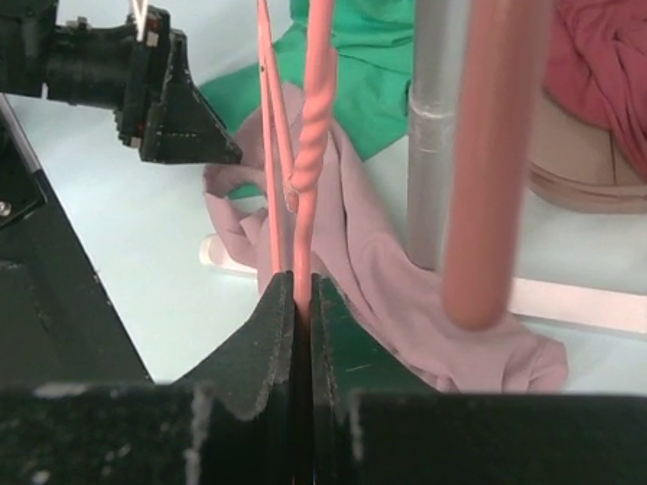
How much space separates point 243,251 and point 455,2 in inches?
12.84

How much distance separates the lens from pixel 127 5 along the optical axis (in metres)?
0.639

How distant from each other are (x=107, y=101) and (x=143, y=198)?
0.446ft

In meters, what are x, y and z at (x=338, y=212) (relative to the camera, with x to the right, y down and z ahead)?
(0.012, -0.024, 0.445)

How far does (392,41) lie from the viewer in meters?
0.489

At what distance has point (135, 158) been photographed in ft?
1.833

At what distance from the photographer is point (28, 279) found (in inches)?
20.52

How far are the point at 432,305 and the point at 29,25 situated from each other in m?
0.336

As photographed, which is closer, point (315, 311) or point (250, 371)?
point (250, 371)

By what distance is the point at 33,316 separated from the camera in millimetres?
506

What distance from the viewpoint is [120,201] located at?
54.2cm

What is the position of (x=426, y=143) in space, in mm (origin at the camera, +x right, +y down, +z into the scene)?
(47, -45, 256)

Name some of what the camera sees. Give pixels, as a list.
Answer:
- hanger wire [317, 82]

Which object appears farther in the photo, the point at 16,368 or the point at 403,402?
the point at 16,368

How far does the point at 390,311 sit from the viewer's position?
0.424 meters

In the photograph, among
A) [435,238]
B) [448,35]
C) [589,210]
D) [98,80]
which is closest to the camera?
[448,35]

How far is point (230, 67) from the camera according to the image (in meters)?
0.581

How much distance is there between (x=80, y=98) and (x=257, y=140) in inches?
6.13
